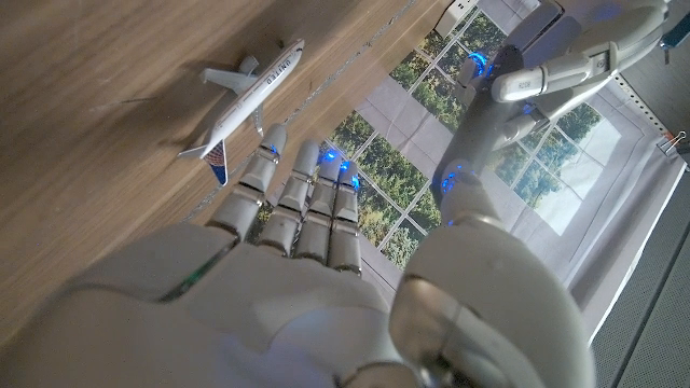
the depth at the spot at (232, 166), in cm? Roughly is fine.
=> Approximately 32 centimetres
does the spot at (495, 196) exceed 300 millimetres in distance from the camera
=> Yes
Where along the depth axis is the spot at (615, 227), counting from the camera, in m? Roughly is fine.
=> Approximately 0.70 metres
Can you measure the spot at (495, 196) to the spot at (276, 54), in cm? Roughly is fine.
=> Approximately 66 centimetres
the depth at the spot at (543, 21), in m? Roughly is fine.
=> Approximately 0.22 metres
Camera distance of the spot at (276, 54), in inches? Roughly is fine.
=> Approximately 9 inches
